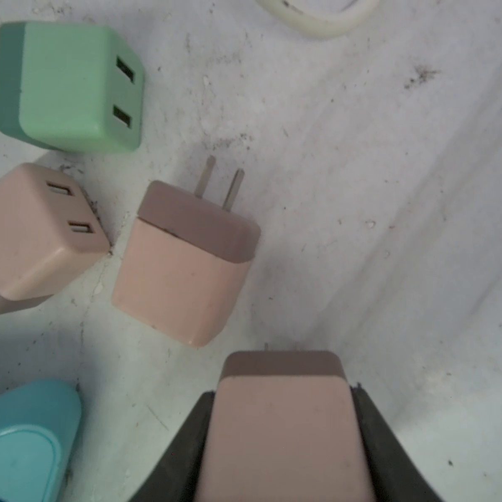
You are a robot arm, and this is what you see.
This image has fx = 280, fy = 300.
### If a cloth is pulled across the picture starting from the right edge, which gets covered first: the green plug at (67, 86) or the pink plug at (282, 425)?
the pink plug

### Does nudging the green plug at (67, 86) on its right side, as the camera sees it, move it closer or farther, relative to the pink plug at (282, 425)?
farther

